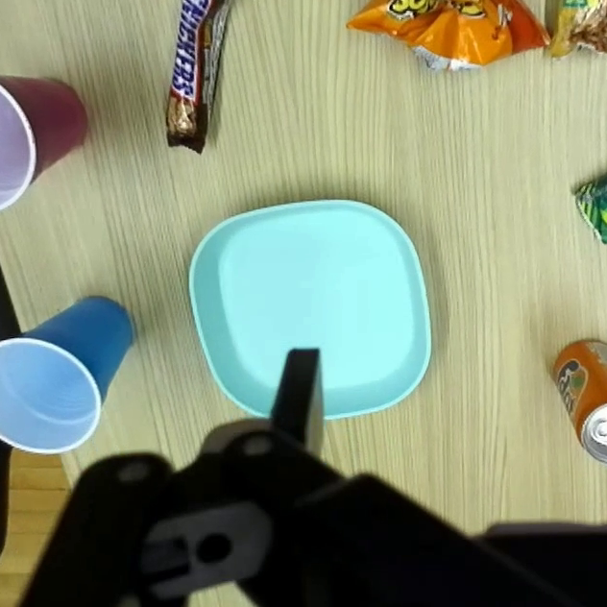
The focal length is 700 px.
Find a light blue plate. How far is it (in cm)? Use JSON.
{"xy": [314, 291], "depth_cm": 58.1}
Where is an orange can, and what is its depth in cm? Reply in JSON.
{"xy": [602, 402], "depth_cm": 49.2}
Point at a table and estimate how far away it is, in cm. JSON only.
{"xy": [489, 149], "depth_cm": 53.6}
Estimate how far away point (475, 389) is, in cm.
60.9
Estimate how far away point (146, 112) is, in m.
0.536
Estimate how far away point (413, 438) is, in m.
0.628
